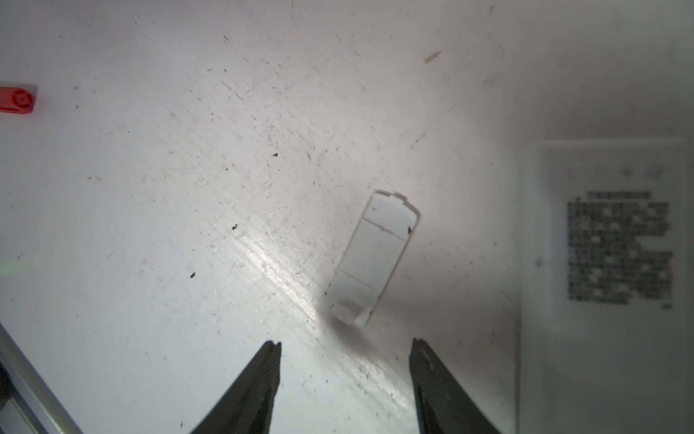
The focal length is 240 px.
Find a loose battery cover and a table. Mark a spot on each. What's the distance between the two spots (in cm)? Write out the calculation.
Loose battery cover: at (375, 259), depth ≈ 12.0 cm
Table: at (150, 188), depth ≈ 13.9 cm
Difference across the image ≈ 13.1 cm
Depth difference = 13.9 − 12.0 = 1.9 cm
Straight-line distance = √(difference across the image² + depth difference²) = √(13.1² + 1.9²) = 13.2 cm
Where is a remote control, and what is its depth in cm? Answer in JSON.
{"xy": [615, 244], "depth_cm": 8.8}
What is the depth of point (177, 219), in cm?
13.6
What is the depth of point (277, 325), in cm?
12.8
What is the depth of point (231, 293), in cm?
13.1
